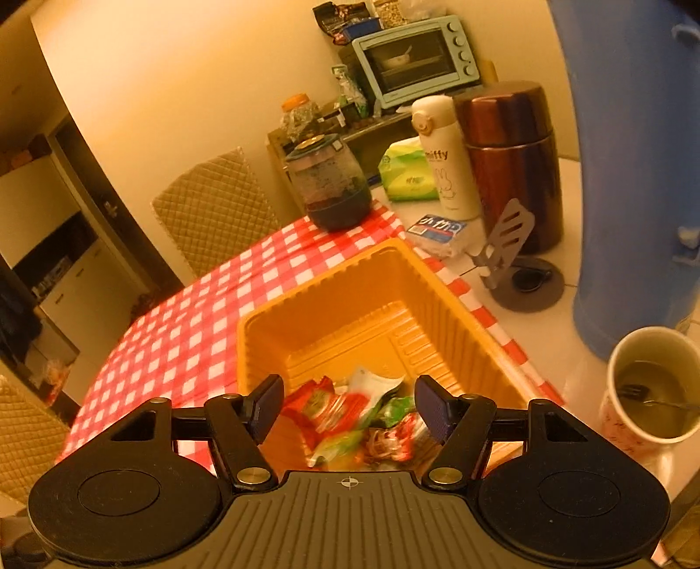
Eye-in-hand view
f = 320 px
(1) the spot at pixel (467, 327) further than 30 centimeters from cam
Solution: No
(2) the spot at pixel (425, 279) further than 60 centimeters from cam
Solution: No
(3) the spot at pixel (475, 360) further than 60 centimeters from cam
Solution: No
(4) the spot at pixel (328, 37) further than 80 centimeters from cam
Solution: Yes
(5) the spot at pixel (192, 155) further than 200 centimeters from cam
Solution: No
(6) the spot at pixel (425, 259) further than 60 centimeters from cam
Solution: No
